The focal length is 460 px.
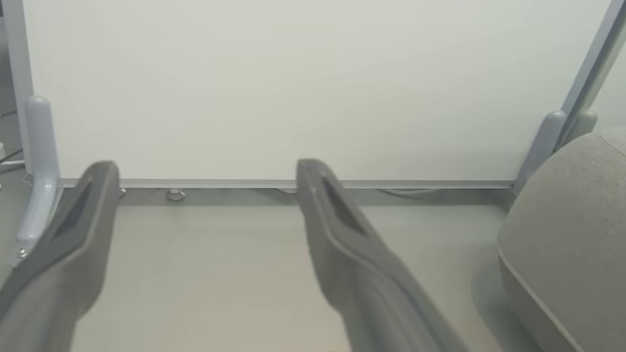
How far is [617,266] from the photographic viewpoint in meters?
0.588

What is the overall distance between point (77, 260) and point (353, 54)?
745 millimetres

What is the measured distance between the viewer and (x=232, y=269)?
30.99 inches

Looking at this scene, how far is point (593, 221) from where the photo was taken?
2.031ft

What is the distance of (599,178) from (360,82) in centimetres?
36.2

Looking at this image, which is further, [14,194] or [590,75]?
[590,75]

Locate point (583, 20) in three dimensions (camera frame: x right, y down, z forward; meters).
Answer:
(0.469, -0.274, 0.871)

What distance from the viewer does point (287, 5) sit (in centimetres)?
69.6

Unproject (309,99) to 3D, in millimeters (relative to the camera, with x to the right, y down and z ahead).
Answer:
(-5, -135, 806)

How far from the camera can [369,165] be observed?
0.932m

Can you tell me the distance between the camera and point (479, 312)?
0.833 m

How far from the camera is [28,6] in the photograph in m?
0.581

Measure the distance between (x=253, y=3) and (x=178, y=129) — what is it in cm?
25.1

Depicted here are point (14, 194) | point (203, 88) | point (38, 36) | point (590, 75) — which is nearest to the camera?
point (38, 36)

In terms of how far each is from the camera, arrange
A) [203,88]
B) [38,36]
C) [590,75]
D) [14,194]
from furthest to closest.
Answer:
[590,75] > [14,194] > [203,88] > [38,36]

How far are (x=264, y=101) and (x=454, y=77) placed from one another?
1.131 ft

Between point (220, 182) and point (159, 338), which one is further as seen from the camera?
point (220, 182)

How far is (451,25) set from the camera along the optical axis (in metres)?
0.801

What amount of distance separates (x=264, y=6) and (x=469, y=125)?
1.555 feet

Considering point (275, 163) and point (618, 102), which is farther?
point (618, 102)

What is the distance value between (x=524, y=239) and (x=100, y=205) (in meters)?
0.722

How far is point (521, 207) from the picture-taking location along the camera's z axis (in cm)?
74.1

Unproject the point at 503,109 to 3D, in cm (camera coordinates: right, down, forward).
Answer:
(35.6, -12.9, 94.0)
